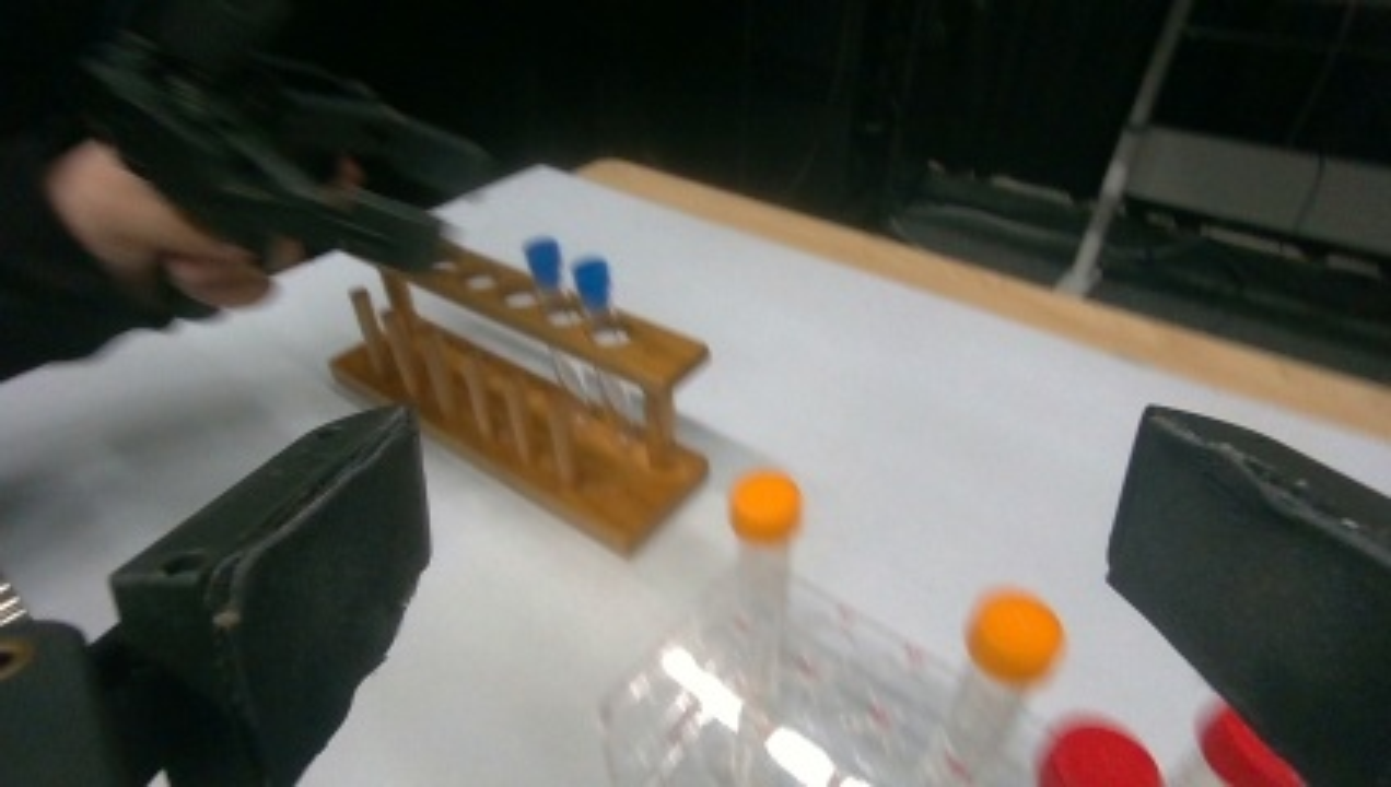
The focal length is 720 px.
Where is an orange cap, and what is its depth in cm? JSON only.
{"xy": [1015, 627], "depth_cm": 17.1}
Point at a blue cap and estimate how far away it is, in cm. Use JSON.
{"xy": [549, 280], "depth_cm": 33.4}
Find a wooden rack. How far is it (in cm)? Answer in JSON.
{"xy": [605, 467], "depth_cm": 36.6}
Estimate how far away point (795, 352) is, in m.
0.47
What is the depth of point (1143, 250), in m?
1.83
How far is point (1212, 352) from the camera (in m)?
0.50
